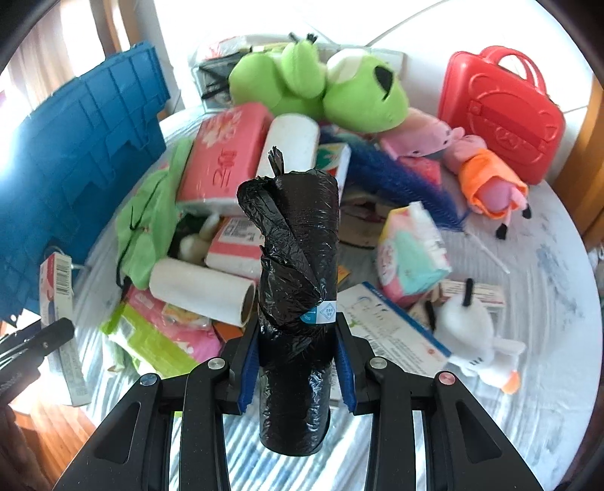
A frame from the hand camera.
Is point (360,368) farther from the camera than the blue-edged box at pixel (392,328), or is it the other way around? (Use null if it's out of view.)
The blue-edged box at pixel (392,328)
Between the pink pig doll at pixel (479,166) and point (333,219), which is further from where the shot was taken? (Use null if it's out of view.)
The pink pig doll at pixel (479,166)
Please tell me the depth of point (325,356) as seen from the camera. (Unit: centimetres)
10.3 centimeters
